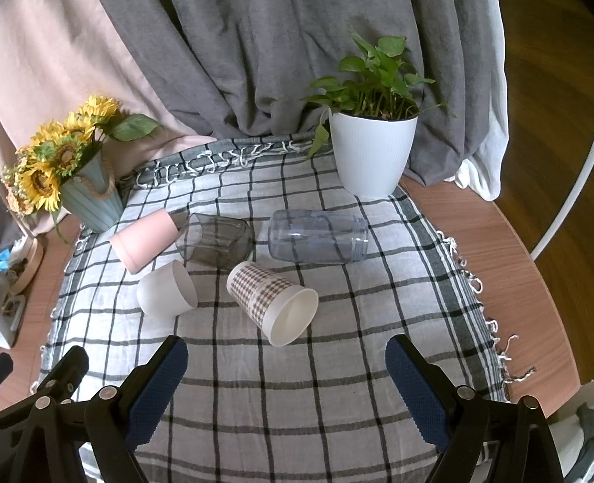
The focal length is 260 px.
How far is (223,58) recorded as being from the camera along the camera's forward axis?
0.381m

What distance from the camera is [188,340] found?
29.7cm

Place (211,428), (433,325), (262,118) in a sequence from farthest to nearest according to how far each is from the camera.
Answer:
(262,118), (433,325), (211,428)

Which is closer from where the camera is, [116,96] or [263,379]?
[263,379]

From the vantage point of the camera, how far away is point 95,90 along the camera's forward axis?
349mm

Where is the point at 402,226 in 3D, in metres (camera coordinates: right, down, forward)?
(0.166, -0.025, 0.389)

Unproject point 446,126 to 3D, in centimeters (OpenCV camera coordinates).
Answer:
(25.4, -20.1, 36.7)

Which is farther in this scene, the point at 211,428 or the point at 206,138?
the point at 206,138

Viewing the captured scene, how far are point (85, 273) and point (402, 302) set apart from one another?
1.804ft

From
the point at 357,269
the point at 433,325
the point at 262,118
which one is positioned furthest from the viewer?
the point at 262,118

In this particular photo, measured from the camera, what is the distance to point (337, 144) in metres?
0.388

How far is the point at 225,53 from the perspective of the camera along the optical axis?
374mm

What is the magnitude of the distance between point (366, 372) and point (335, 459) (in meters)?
0.103

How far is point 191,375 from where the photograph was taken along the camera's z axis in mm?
265

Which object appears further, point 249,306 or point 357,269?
point 357,269

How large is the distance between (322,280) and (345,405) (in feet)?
0.533

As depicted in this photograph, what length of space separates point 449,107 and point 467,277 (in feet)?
0.881

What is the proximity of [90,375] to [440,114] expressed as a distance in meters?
0.693

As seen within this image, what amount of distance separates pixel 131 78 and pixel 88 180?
0.244 meters

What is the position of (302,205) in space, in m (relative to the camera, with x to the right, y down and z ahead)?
(0.009, -0.060, 0.440)

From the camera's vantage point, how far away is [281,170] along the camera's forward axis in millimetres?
514

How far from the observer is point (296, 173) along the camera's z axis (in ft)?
1.652

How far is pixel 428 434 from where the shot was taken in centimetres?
6.2
